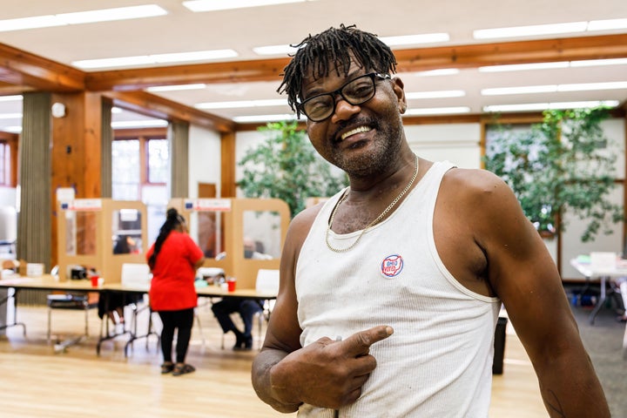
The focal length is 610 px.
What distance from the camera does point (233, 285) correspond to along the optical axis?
5.85 m

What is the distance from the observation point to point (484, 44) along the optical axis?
6.71 metres

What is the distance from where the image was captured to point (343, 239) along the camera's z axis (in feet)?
3.00

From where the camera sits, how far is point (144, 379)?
518 centimetres

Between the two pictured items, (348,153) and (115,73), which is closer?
(348,153)

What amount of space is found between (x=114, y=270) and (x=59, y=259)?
630 mm

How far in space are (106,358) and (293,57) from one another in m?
5.57

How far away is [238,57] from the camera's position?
7.41 meters

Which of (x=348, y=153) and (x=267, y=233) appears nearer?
(x=348, y=153)

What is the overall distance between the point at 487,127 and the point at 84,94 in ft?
24.0

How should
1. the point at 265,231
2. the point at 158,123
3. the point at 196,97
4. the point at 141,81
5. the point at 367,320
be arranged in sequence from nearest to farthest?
the point at 367,320 → the point at 265,231 → the point at 141,81 → the point at 196,97 → the point at 158,123

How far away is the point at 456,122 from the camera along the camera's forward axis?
38.8 ft

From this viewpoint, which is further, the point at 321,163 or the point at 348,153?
the point at 321,163

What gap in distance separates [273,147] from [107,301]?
5.43 meters

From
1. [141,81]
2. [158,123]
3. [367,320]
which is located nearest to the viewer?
[367,320]

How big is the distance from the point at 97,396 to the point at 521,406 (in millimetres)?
3220

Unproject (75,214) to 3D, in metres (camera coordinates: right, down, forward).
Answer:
(-2.71, 0.06, 6.89)

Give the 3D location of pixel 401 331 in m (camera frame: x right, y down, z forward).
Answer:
(0.12, 0.16, 0.81)

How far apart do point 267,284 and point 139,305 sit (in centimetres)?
424

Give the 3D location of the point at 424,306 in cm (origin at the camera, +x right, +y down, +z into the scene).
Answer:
(15, 13, 81)

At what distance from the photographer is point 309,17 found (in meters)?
5.77

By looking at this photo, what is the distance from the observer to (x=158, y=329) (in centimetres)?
734

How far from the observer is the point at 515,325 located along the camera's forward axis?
0.85 metres
